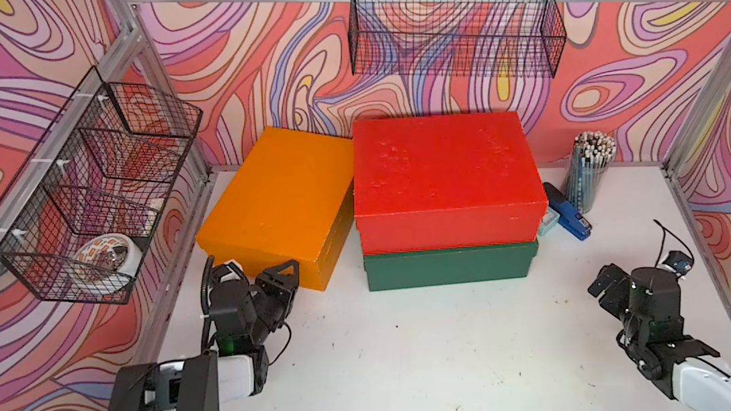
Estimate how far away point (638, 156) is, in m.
1.27
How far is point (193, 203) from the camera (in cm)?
121.3
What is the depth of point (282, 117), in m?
1.16
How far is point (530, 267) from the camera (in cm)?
100.5
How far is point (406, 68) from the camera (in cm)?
106.9
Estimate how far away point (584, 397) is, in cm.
87.1
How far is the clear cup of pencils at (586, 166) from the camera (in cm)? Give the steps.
True size ≈ 16.8 cm
Endpoints: (571, 202), (601, 130)
Size in the image = √((601 - 571)² + (202 - 130)²) = 78 px
Focal length ≈ 490 px
Depth = focal length × true size / size in the image = 490 × 16.8 / 78 = 105.5 cm
